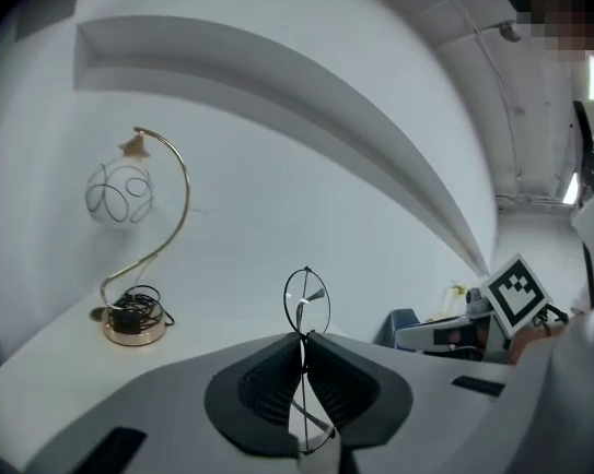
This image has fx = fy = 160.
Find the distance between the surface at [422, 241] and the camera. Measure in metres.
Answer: 0.815 m.
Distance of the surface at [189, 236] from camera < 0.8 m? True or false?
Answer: True.
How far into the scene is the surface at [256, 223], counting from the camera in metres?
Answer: 0.452 m.
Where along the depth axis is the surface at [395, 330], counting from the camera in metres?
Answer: 0.680 m.
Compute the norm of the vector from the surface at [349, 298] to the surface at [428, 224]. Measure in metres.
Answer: 0.703 m.
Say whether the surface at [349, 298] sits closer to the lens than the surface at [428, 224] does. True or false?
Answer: True.
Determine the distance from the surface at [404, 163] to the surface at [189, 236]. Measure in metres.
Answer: 0.823 m.
